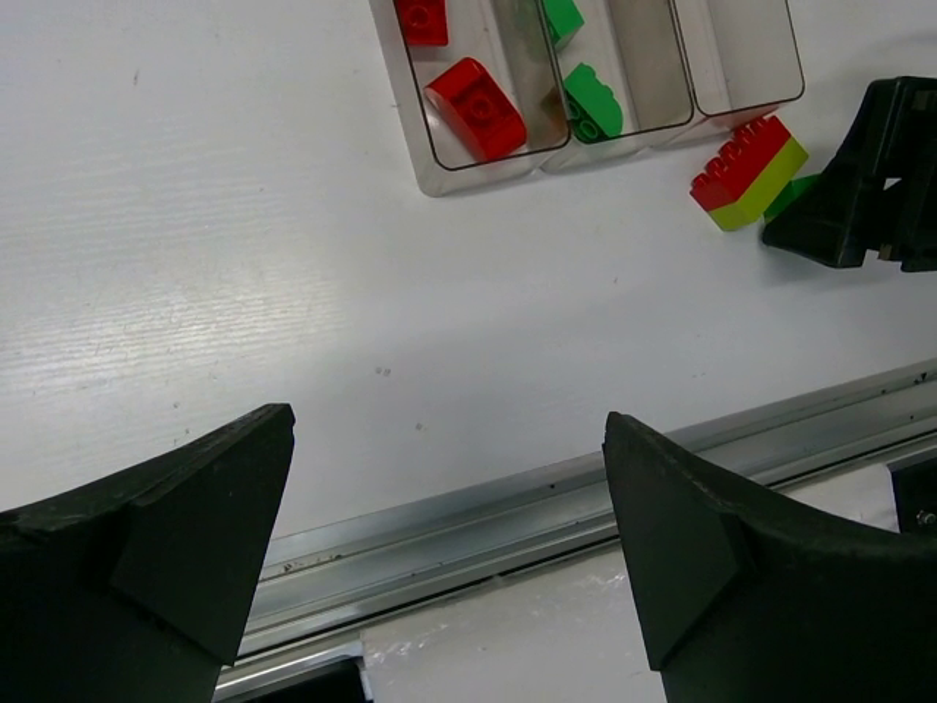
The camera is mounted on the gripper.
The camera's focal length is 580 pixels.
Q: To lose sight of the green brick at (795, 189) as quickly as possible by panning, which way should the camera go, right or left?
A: left
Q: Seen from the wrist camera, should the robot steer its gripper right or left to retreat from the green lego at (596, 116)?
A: left
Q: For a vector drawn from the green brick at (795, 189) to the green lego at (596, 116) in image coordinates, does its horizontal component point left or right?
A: left
